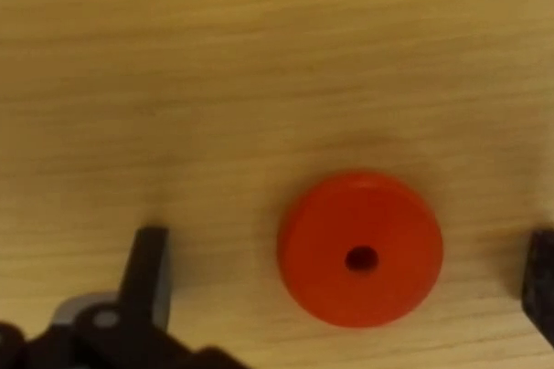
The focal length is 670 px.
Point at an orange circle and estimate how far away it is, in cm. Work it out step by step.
Pixel: (361, 246)
Edge pixels: (303, 307), (416, 193)
Span in pixels = √((416 - 303)² + (307 - 193)²) = 161 px
Physical span ≈ 3.6 cm
Distance = focal length × physical span / span in pixels = 670 × 3.6 / 161 = 15.0 cm
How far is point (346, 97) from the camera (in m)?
0.146
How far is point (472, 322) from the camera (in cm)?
16.6
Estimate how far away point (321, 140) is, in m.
0.150
